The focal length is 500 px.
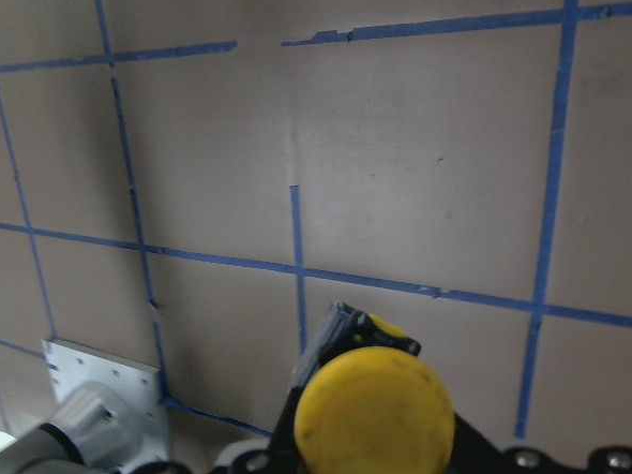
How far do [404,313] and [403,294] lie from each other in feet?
0.071

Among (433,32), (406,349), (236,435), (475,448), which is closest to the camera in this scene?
(475,448)

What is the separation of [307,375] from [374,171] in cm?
31.7

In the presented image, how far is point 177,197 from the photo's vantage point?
24.10 inches

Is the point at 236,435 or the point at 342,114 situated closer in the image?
the point at 342,114

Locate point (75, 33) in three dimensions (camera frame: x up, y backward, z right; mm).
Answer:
(245, -605, -290)

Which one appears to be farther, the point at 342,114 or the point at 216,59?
the point at 216,59

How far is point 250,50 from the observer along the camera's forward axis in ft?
1.641

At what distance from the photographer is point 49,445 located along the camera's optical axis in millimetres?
687

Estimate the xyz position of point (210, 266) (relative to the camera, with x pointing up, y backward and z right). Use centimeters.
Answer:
(-3.7, -62.2, -13.1)

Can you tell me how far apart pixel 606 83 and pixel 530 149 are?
0.071 m

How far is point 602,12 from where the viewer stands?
35.4cm

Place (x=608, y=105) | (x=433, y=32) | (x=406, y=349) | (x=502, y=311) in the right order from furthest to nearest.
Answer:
(x=502, y=311) > (x=433, y=32) > (x=608, y=105) > (x=406, y=349)

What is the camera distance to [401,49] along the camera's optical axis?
430 millimetres

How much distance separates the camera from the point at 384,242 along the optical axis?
49.7cm

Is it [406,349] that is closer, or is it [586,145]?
[406,349]

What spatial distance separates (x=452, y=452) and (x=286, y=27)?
1.433 feet

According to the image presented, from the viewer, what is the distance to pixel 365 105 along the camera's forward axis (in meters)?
0.461

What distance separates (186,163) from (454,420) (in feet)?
1.682

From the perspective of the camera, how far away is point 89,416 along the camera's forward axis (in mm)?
744

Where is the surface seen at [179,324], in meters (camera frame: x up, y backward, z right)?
(-0.119, -0.685, -0.186)

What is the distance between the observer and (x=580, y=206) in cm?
40.3

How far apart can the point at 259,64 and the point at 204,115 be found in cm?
9.3
